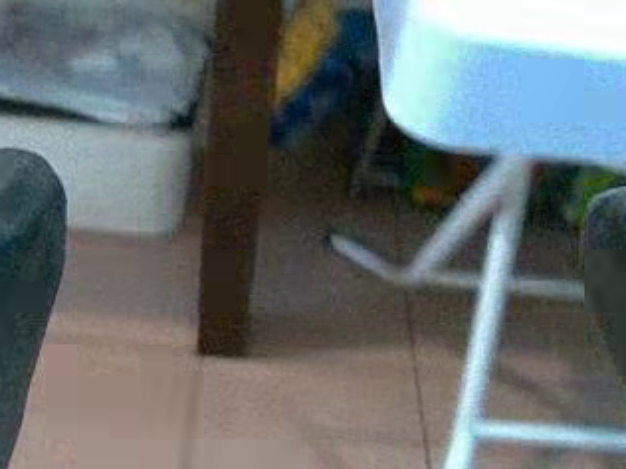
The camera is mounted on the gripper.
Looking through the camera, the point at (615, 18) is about 10.2 inches away.
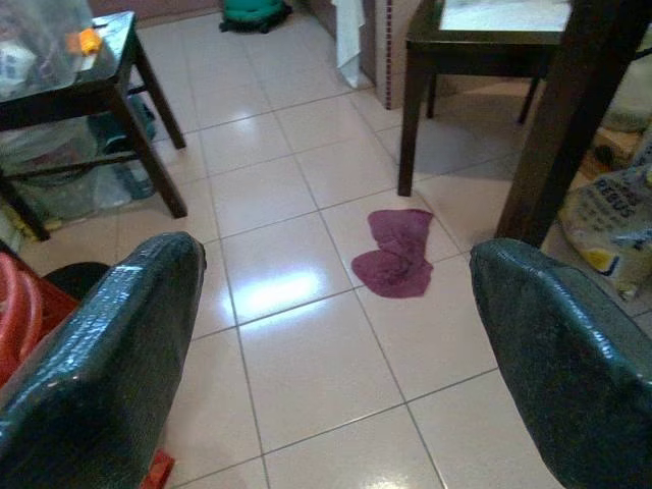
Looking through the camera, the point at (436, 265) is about 37.5 inches away.
